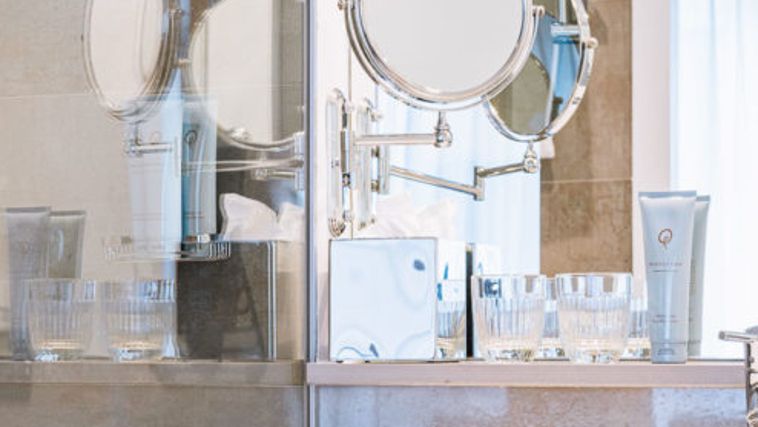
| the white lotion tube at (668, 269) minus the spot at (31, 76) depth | 0.47 metres |
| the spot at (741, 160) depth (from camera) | 2.23 metres |
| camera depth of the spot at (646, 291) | 2.22 metres |
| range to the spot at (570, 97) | 2.30 metres |
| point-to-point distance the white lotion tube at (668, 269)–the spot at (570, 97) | 0.22 metres |
